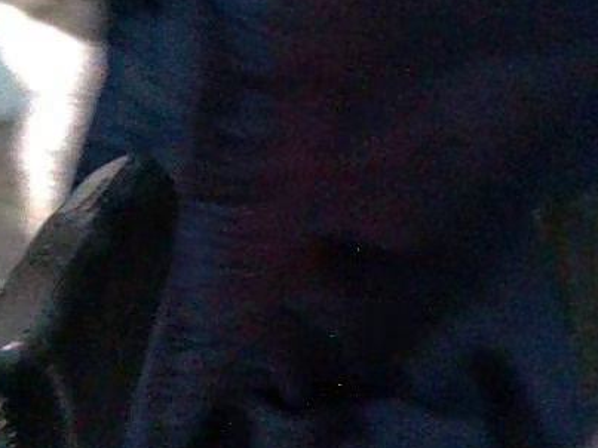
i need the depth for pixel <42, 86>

93.0cm

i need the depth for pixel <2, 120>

89.8cm

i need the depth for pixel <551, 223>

10.0cm

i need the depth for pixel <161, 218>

9.4cm

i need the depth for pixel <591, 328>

8.8cm

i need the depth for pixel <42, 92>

92.7cm

